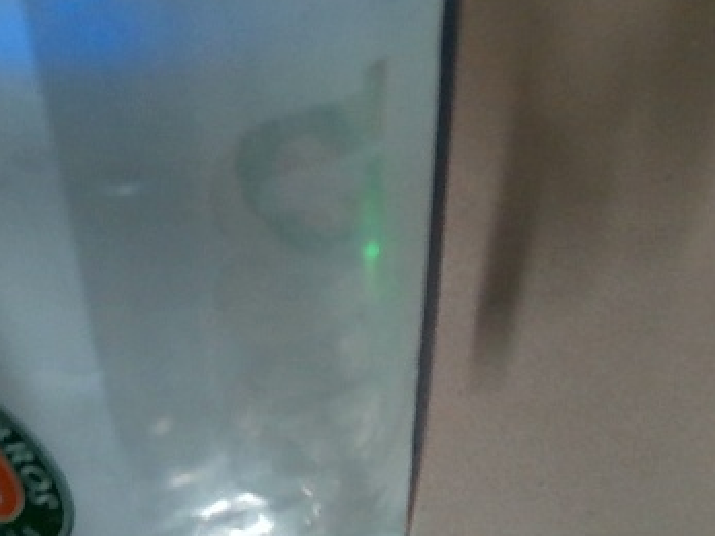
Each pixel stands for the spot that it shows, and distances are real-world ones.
1. Please compute the straight-line distance between the spot at (198, 516) and the spot at (641, 188). Round it. Say it as you would aloud.
four inches
2. Please compute the straight-line distance between the spot at (161, 312) and the spot at (464, 365). Round it. Say it as you would aloud.
four inches
3. Please compute the straight-line distance between the spot at (376, 493) and the spot at (695, 130). Round it. Say it as you would aloud.
three inches
4. Say the depth of the spot at (198, 516). Round it. Say it as you would aloud.
four inches
5. closer one? the spot at (641, 188) / the spot at (200, 398)
the spot at (200, 398)
6. From where this photo was taken, how far away is the spot at (695, 130)? Round it. Say it as you would aloud.
six inches
